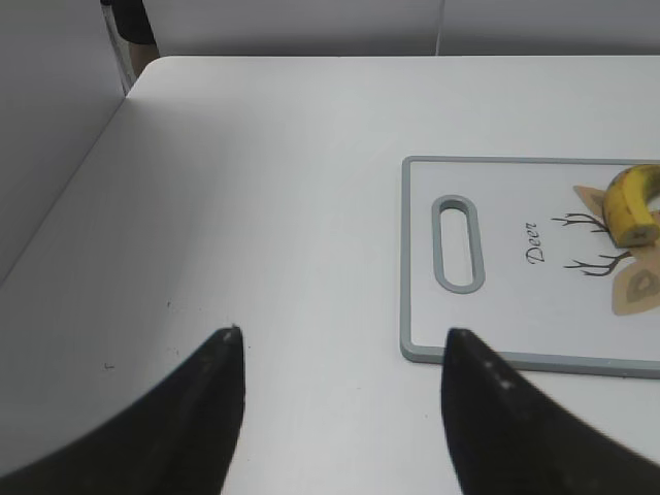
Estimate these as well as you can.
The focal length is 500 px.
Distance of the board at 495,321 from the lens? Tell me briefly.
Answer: The board at 495,321 sits about 39.1 cm away.
